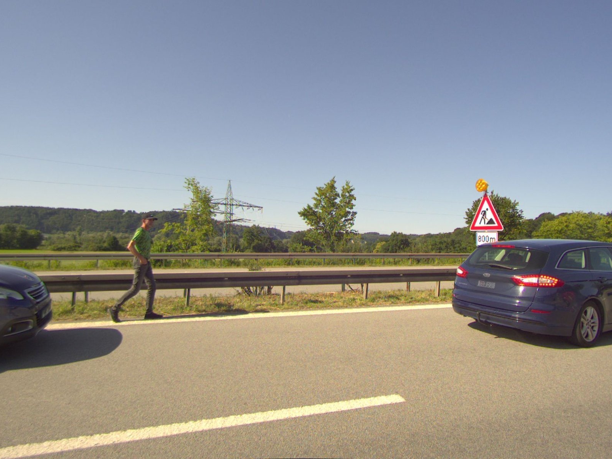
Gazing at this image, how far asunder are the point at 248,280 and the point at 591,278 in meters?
5.68

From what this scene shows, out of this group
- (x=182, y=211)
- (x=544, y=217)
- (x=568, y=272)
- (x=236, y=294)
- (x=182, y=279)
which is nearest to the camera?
(x=568, y=272)

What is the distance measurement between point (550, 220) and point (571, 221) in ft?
6.92

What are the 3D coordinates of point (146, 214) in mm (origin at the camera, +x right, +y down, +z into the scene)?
(-2722, -242, 6409)

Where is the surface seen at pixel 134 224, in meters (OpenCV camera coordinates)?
(-2.86, -0.08, 6.29)

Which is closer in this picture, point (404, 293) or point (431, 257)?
point (404, 293)

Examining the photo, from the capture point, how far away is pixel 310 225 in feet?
99.5

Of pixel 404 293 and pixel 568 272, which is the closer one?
pixel 568 272

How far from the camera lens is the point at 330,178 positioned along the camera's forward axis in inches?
1185

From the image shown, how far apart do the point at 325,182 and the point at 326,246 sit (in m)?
5.38

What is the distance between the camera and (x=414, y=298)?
8.51 metres

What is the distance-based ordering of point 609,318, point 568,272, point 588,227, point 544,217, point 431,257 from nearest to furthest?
point 568,272 → point 609,318 → point 431,257 → point 588,227 → point 544,217

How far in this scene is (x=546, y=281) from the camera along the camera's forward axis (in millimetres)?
5208

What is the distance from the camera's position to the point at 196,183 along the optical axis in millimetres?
24754

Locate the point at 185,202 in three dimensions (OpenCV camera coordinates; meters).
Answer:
(-7.60, -1.62, 23.68)

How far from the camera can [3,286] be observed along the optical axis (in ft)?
13.9

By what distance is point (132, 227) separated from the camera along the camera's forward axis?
6.16 m

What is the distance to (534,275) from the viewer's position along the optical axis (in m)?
5.21

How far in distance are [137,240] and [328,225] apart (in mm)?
23091

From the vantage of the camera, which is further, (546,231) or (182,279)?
(546,231)

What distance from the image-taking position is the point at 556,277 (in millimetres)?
5165

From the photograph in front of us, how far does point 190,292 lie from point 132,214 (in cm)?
313

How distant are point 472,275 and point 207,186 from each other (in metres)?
21.4
